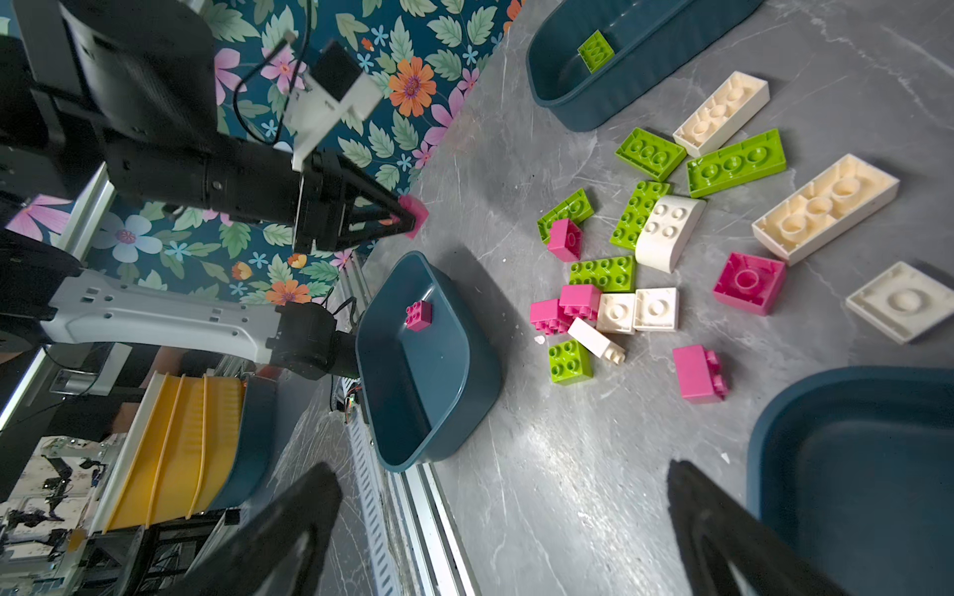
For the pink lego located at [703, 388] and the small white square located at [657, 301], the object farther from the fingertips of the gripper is the small white square.
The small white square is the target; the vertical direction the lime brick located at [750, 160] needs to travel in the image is down.
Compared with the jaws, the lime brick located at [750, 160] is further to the right in the image.
